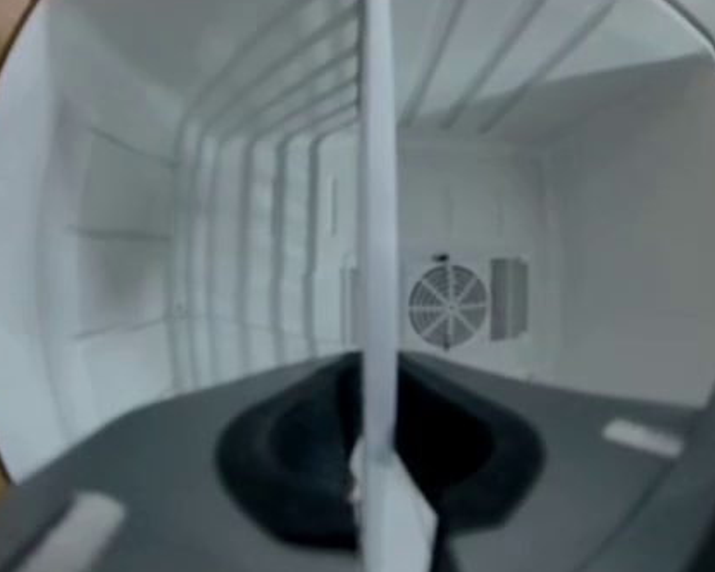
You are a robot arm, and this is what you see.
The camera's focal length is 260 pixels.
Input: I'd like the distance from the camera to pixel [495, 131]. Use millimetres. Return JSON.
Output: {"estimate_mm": 201}
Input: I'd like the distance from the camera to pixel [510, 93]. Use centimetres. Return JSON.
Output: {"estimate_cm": 14.1}
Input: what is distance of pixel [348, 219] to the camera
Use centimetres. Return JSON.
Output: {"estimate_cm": 23.7}
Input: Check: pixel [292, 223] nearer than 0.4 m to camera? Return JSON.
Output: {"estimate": true}
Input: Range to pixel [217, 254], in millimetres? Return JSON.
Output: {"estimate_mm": 237}
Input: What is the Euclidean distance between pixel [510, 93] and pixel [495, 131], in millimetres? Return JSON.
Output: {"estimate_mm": 63}
